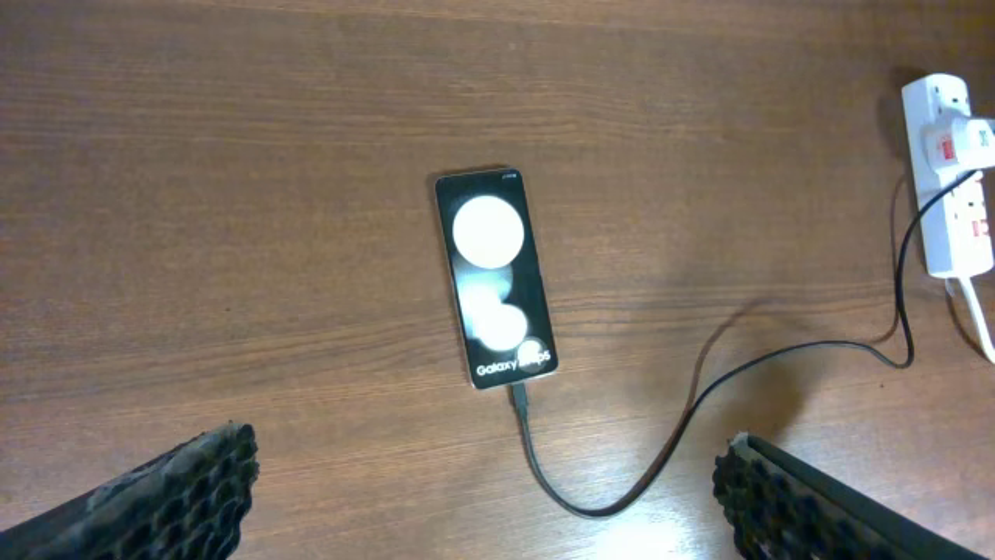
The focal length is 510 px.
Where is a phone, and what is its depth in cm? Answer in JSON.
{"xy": [492, 254], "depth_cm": 39.5}
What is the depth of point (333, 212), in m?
0.377
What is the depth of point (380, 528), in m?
0.363
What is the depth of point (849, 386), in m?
0.479
